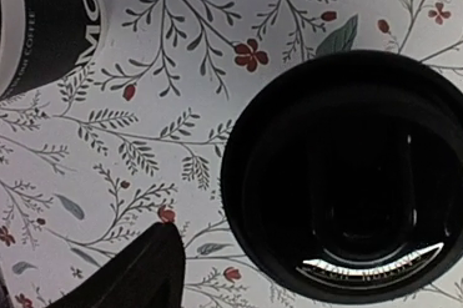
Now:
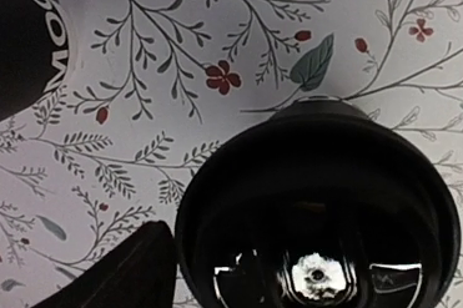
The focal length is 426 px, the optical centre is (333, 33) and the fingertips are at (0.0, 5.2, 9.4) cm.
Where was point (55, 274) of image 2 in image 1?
[70, 256]
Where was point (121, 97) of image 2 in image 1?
[150, 74]
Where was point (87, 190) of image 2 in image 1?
[110, 167]
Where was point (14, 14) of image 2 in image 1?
out of view
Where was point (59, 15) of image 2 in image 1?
out of view
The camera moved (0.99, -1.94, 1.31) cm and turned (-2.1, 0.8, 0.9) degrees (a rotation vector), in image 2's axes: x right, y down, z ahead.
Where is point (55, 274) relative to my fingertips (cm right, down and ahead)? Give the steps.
Same point in image 1: (70, 256)
Lens distortion: too large to triangulate
Estimated depth ≈ 22.6 cm
Right of the camera ≈ -19.9 cm
Down from the camera ≈ 17.3 cm
From the fingertips = (right, down, depth) − fingertips = (-19.9, 17.3, 22.6) − (0.0, 5.2, 9.4) = (-19.9, 12.1, 13.2) cm
Between the fingers? no
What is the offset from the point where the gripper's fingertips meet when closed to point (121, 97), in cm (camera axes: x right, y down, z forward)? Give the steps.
Same point in image 1: (150, 74)
Lens distortion: too large to triangulate
Estimated depth ≈ 22.2 cm
Right of the camera ≈ -12.1 cm
Down from the camera ≈ 3.7 cm
From the fingertips = (right, down, depth) − fingertips = (-12.1, 3.7, 22.2) − (0.0, 5.2, 9.4) = (-12.1, -1.5, 12.8) cm
Between the fingers? no
